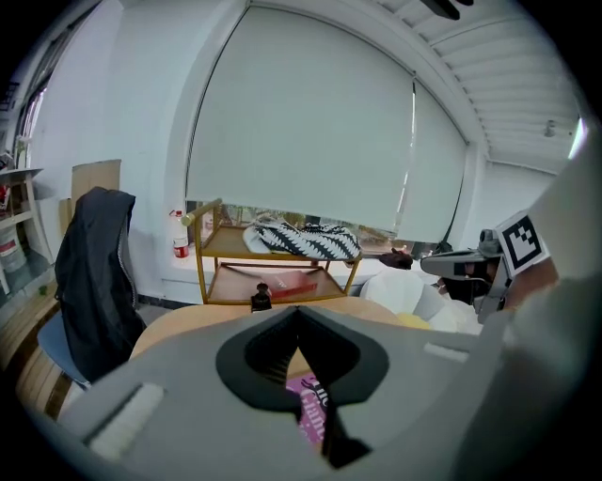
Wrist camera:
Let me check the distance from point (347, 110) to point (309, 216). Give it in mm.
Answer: 852 mm
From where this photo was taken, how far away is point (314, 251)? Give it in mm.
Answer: 469 mm
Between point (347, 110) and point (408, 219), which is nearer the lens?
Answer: point (347, 110)
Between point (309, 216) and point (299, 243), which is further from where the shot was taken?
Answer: point (309, 216)
